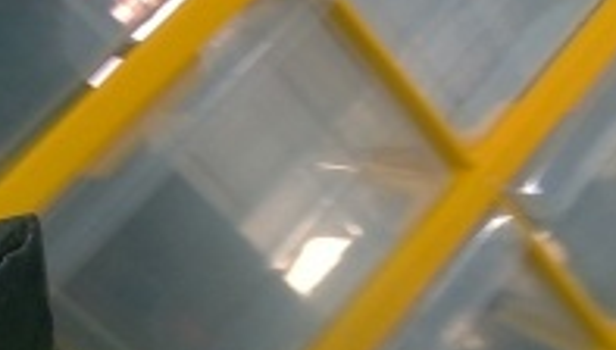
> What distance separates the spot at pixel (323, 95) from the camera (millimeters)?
The camera is 193 mm from the spot at pixel (323, 95).
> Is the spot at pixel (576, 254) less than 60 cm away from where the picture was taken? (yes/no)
Yes
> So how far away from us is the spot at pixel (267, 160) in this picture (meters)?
Estimated at 0.188 m.
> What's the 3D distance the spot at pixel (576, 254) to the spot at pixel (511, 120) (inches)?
Best guess: 2.2 in.
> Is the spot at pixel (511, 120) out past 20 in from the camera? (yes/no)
No
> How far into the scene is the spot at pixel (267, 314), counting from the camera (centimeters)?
It's roughly 19.0 cm from the lens.
